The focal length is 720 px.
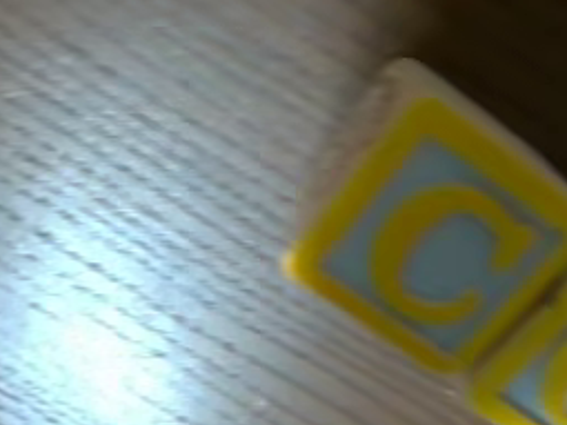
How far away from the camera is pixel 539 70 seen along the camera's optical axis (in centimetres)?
11.5

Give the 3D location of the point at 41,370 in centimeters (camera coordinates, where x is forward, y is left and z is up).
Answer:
(14.0, 4.8, -3.2)

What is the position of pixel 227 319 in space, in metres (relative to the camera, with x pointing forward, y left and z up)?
(0.133, 0.010, -0.020)

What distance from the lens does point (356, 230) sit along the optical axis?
94 mm

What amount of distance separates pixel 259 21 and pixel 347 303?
48mm

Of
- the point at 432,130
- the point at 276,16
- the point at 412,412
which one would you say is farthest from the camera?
the point at 412,412

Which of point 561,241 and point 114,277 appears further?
point 114,277

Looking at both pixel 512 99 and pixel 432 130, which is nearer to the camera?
pixel 432 130

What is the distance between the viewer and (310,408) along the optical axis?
5.44 inches

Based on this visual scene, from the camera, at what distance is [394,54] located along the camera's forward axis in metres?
0.116

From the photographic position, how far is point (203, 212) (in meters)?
0.127

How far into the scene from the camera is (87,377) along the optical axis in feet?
0.458

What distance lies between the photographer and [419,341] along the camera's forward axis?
0.098 meters

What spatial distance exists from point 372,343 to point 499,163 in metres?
0.053

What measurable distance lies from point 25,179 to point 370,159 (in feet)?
0.220

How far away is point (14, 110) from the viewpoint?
12.3 cm

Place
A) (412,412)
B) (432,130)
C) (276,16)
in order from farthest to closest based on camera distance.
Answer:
1. (412,412)
2. (276,16)
3. (432,130)

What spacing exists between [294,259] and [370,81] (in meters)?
0.037

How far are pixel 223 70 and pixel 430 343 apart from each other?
0.178ft

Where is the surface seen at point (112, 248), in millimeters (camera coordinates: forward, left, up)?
(130, 31, -7)

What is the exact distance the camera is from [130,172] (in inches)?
4.93

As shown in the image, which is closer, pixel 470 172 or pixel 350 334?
pixel 470 172
